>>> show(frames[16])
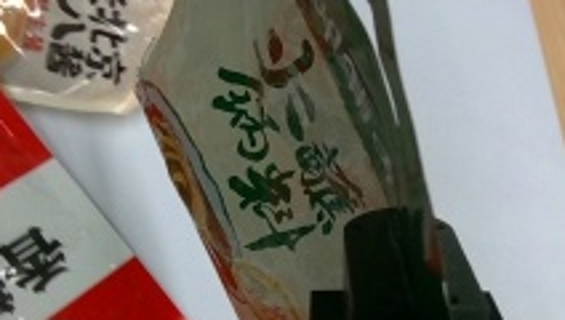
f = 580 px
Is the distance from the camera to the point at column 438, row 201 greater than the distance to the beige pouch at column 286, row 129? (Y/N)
Y
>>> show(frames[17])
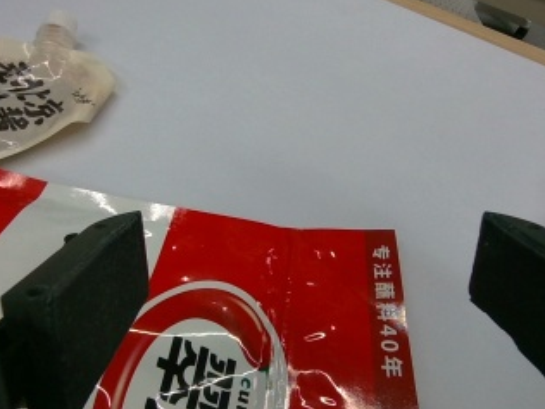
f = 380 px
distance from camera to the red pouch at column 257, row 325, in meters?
0.142 m
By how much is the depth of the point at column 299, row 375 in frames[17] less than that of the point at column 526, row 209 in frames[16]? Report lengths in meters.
0.249 m
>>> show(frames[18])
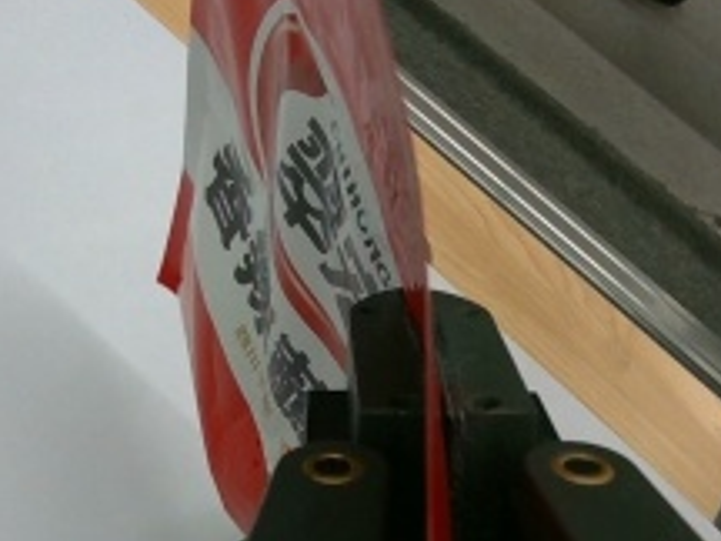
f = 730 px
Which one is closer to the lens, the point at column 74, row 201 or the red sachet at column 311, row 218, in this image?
the red sachet at column 311, row 218
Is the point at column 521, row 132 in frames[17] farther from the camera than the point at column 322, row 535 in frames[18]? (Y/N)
Y
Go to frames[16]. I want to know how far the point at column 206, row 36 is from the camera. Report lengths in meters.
0.136 m
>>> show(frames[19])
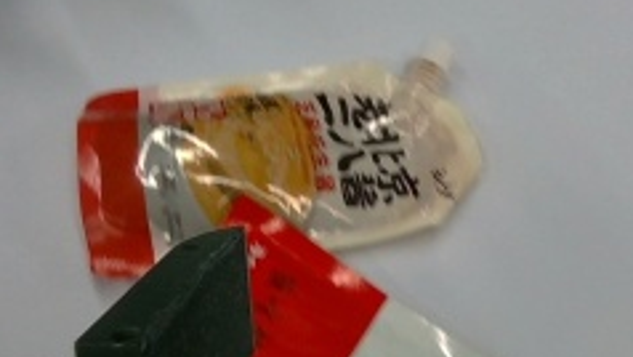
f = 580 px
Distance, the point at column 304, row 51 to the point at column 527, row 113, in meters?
0.115 m
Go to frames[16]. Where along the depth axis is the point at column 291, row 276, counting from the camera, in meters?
0.154 m
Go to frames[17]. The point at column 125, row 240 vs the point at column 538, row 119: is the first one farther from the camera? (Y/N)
N
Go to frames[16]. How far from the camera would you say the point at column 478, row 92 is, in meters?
0.390 m
